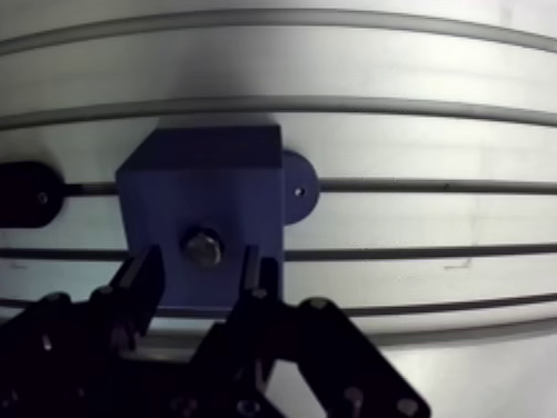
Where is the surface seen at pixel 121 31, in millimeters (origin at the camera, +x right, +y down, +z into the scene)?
(-90, -103, 219)

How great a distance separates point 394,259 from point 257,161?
0.466 feet

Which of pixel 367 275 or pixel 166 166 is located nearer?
pixel 166 166

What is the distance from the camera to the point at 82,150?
245 mm

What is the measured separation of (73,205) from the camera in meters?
0.262

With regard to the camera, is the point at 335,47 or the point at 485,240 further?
the point at 485,240

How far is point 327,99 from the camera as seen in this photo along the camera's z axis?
0.239 metres

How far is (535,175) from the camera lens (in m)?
0.254

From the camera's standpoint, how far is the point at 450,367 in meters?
0.319

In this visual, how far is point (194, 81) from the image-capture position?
0.751 ft

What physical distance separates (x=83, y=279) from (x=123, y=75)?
6.02 inches

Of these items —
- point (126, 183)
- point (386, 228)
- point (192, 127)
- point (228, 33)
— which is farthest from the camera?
point (386, 228)

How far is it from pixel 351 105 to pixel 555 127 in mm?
144

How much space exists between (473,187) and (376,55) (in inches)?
4.36

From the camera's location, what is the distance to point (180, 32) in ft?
0.710

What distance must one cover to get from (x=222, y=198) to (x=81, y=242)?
14.8cm

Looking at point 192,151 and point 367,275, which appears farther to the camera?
point 367,275

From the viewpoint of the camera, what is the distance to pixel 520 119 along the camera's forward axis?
24.3 centimetres

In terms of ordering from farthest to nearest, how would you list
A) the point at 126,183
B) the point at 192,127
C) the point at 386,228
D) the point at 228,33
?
the point at 386,228 > the point at 192,127 > the point at 228,33 > the point at 126,183

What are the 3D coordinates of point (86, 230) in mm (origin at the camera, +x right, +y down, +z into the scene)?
(-131, 14, 270)

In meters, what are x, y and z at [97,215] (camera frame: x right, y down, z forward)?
(-0.120, 0.004, 0.265)

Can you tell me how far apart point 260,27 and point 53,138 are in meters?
0.145

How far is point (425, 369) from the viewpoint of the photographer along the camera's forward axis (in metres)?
0.319
